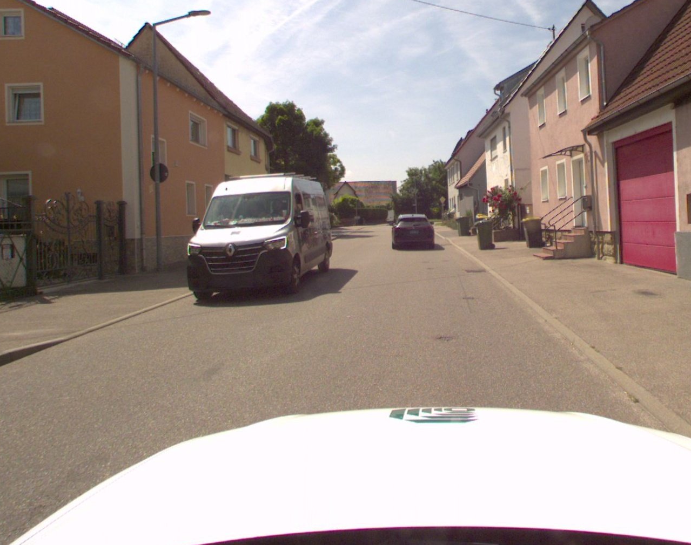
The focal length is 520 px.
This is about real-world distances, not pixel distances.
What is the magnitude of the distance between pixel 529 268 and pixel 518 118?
1209cm

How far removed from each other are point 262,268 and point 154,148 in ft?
25.7

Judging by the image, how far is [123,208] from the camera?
16.0 m

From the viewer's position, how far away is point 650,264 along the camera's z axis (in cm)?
1074

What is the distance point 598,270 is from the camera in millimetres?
11209

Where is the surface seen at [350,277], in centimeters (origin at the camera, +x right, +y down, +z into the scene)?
(20, 8, 1280)

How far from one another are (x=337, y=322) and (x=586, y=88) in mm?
10677

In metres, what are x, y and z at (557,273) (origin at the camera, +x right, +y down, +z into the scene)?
(4.75, 0.04, 11.17)

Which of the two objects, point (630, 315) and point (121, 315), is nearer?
point (630, 315)

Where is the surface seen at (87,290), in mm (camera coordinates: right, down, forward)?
(-5845, 310, 13414)

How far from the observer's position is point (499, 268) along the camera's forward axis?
1296cm

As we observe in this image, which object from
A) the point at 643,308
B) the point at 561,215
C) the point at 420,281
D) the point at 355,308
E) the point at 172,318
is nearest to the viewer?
the point at 643,308

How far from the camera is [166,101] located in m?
18.1

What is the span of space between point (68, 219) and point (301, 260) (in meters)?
8.66

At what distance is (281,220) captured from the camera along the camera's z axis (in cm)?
1141

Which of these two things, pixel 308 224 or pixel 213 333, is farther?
pixel 308 224

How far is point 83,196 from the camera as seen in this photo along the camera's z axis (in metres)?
16.2

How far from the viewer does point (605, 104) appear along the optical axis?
12.0 m

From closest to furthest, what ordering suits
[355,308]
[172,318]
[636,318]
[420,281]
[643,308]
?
[636,318]
[643,308]
[355,308]
[172,318]
[420,281]

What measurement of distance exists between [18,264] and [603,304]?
461 inches

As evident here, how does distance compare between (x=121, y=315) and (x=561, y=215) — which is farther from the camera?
(x=561, y=215)

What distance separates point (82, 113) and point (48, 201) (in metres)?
2.62

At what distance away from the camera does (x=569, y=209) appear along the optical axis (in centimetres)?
1509
